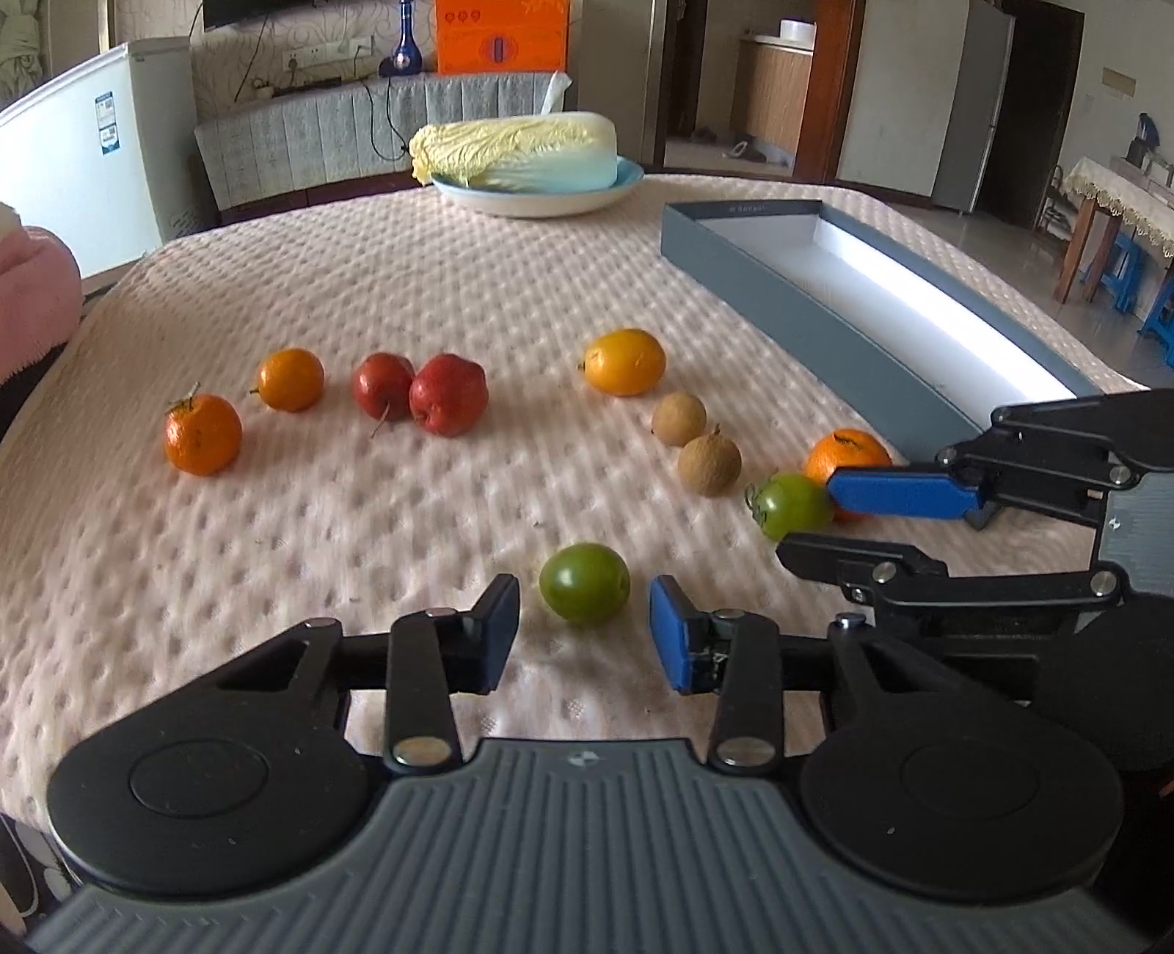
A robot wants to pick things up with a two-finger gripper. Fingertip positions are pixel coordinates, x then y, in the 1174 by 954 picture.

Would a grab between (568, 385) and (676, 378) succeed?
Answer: Yes

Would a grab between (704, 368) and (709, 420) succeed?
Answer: No

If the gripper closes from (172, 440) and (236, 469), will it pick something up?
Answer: Yes

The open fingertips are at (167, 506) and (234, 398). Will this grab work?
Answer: Yes

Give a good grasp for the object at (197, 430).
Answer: [[156, 479], [260, 415]]

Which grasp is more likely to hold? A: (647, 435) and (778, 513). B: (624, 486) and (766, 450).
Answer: B

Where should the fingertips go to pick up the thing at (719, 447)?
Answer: [[640, 486], [770, 471]]

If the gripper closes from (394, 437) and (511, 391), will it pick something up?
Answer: Yes

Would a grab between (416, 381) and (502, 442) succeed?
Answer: No

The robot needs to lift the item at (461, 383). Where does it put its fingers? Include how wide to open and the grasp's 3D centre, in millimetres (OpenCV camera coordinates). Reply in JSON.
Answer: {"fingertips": [[391, 444], [506, 379]], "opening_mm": 65, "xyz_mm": [-59, -22, 236]}

